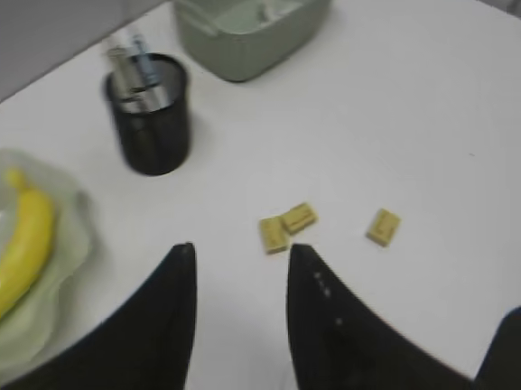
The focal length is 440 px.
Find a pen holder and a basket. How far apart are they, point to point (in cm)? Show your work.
Pen holder: pixel (154, 137), depth ≈ 42.9 cm
Basket: pixel (246, 10), depth ≈ 65.0 cm
Difference in the image plane ≈ 21.8 cm
Depth difference = 65.0 - 42.9 = 22.1 cm
Straight-line distance = √(difference in the image plane² + depth difference²) = √(21.8² + 22.1²) = 31.0 cm
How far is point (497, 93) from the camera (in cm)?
54.8
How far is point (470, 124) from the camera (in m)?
0.519
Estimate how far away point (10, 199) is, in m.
0.445
